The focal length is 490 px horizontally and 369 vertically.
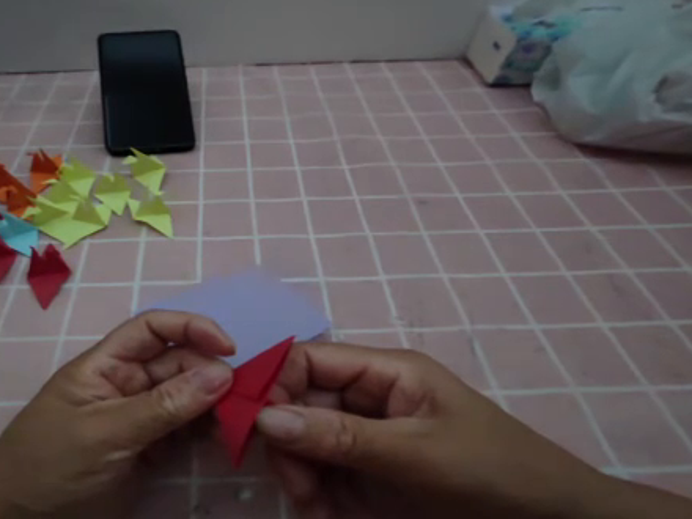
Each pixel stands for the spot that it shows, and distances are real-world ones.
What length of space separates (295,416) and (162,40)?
0.45m

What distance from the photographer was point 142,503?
214 millimetres

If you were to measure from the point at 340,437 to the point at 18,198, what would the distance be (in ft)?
1.03

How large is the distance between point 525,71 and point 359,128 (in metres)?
0.18

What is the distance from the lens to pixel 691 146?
1.449 feet

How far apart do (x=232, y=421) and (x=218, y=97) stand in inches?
16.52

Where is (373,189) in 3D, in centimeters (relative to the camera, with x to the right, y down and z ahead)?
(1.8, -7.3, 39.7)

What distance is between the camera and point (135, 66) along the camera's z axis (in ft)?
1.31

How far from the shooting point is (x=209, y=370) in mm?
193

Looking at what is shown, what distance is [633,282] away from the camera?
363 mm

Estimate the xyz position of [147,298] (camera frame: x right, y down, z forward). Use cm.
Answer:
(-12.6, 3.3, 29.4)

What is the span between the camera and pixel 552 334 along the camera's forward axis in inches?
12.76

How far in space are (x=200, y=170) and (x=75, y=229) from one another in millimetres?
122

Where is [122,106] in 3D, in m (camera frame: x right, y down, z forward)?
(-0.192, -0.176, 0.385)

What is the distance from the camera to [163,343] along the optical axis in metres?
0.20

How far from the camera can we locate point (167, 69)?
409mm

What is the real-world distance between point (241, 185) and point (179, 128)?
0.10m

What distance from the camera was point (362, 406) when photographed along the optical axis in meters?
0.21
